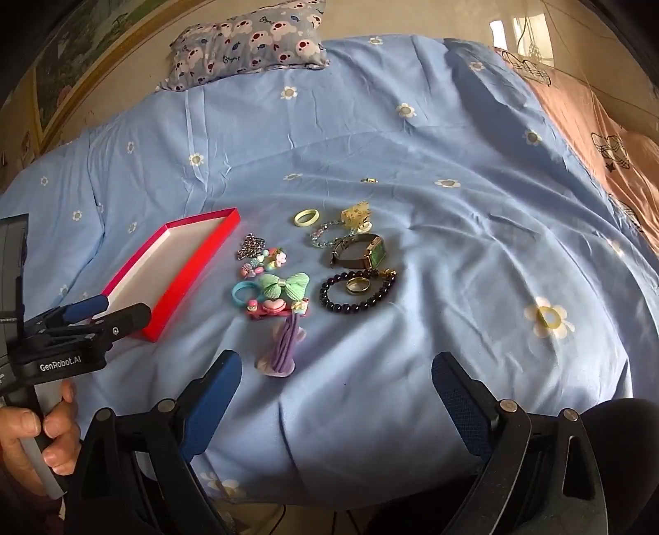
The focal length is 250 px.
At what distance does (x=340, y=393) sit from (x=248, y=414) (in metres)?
0.073

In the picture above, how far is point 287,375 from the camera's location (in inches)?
7.40

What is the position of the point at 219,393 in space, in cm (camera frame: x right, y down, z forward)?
(-4.5, 4.4, 8.5)

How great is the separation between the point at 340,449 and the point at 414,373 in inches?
3.13

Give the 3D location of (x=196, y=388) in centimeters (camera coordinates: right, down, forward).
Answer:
(-5.1, 3.9, 7.7)

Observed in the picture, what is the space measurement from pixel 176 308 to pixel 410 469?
1.000 ft

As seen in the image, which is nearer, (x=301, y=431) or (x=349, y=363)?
(x=301, y=431)

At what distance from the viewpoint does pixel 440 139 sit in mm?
589

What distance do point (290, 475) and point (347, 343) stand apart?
11.6 cm

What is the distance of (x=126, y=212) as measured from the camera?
67.8 cm

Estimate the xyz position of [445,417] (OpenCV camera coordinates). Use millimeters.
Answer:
(78, 96, 149)

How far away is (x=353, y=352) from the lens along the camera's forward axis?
0.658 ft

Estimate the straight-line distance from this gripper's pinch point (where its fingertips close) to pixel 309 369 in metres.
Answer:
0.074

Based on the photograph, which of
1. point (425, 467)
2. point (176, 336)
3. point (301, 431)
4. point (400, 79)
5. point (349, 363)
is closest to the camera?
point (425, 467)

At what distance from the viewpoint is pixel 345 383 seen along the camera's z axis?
0.183 metres

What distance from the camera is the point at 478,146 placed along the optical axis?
1.772ft

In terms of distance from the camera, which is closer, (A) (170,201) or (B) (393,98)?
(B) (393,98)

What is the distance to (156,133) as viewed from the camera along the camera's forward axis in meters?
0.581

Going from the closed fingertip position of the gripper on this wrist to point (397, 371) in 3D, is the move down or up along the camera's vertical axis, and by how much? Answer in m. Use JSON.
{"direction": "down", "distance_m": 0.033}

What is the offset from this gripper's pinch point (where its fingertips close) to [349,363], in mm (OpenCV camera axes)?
(11, 28, 65)

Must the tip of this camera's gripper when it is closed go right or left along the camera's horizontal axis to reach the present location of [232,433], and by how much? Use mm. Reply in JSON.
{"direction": "left", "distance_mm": 79}

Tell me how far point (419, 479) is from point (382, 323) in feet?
0.435

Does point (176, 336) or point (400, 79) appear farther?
point (400, 79)

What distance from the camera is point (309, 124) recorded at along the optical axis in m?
0.630

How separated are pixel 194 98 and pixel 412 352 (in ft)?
2.890

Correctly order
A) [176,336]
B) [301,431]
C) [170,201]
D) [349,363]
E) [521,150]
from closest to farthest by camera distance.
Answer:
[301,431] < [349,363] < [176,336] < [521,150] < [170,201]

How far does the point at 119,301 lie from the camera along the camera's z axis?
0.327m
